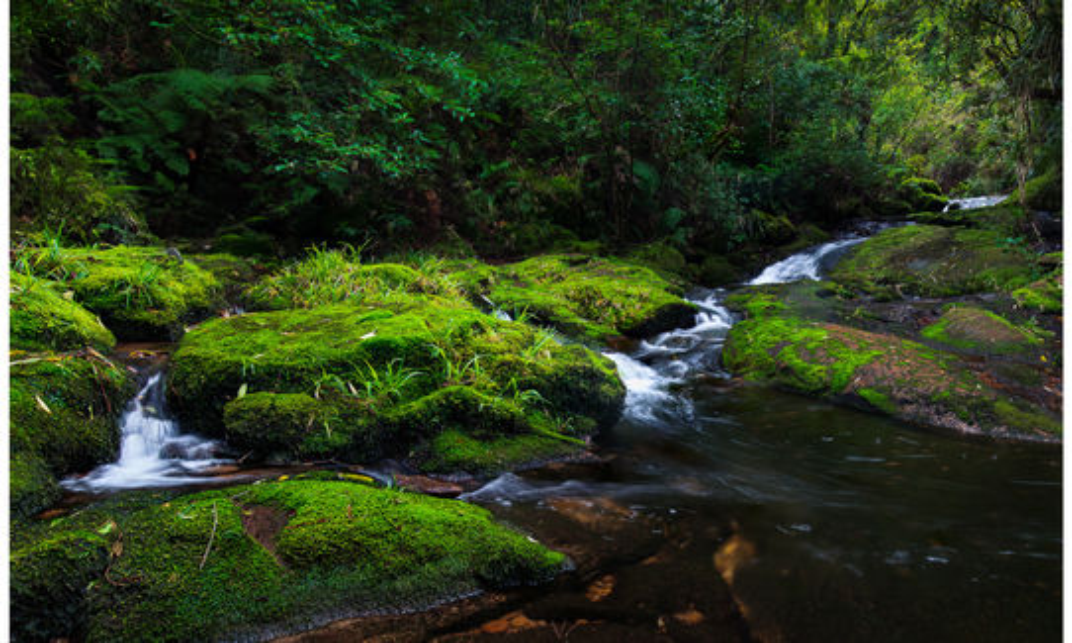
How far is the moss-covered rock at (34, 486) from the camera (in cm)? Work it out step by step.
Endpoints: (22, 452), (22, 520)
True size ~ 30.6 cm
Size in pixels = 520 - 452 = 68 px
Focal length ~ 520 px
Distance = focal length * true size / size in pixels = 520 * 30.6 / 68 = 234.0 cm
